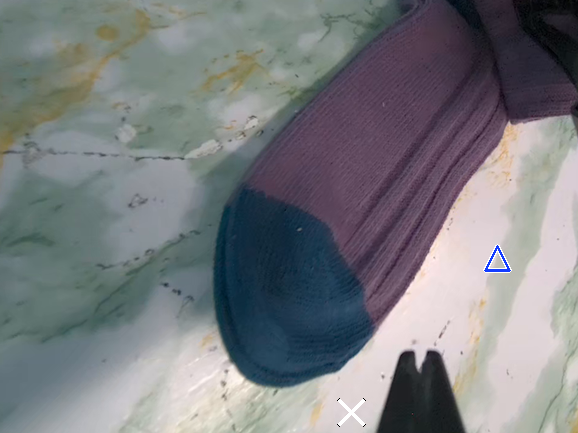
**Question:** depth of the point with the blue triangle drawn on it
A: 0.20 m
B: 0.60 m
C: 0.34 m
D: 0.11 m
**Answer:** A

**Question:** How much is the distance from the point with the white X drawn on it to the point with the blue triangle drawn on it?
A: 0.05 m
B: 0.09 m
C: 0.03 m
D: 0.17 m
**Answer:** B

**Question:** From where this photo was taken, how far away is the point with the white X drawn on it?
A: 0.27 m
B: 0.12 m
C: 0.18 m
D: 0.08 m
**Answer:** C

